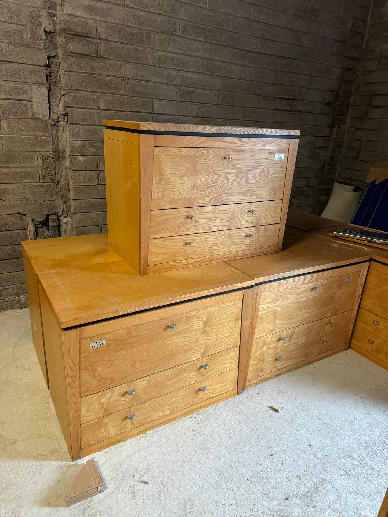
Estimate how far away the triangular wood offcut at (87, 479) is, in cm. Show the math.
Opposite edges: (66, 497), (103, 482)
Actual size ≈ 14.9 cm
Apparent size = √((103 - 66)² + (497 - 482)²) = 40 px
Focal length ≈ 350 px
Distance = focal length × actual size / apparent size = 350 × 14.9 / 40 = 130.4 cm
